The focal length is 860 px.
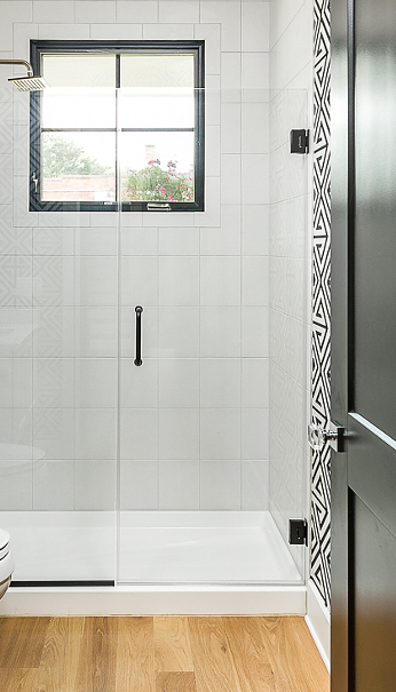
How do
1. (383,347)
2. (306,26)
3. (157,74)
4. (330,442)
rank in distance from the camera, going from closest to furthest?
1. (383,347)
2. (330,442)
3. (306,26)
4. (157,74)

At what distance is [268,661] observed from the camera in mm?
2697

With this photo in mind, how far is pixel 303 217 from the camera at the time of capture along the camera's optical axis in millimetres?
2889

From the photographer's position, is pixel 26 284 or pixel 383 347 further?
pixel 26 284

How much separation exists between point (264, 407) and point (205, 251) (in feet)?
2.05

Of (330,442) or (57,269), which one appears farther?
(57,269)

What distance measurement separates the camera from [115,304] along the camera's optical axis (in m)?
3.05

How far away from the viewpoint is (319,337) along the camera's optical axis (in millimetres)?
2707

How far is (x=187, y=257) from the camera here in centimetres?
305

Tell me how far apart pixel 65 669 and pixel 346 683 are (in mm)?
1087

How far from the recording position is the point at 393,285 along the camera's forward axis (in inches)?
56.7

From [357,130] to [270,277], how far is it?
1574 millimetres

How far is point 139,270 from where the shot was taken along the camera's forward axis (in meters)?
3.03

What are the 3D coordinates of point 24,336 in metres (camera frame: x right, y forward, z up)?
(-0.61, 3.04, 0.04)

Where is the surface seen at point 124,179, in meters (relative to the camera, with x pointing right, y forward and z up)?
(-0.26, 3.01, 0.59)

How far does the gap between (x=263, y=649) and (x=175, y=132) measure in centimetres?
175

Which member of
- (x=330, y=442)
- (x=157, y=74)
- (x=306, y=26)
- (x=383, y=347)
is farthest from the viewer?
(x=157, y=74)

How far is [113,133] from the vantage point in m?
2.99

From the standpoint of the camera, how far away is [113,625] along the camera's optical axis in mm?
2942

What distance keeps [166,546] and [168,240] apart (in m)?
1.09

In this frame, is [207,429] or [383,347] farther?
[207,429]

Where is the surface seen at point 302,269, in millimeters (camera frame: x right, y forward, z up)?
(352, 2888, 260)

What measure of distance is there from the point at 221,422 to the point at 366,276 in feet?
5.52
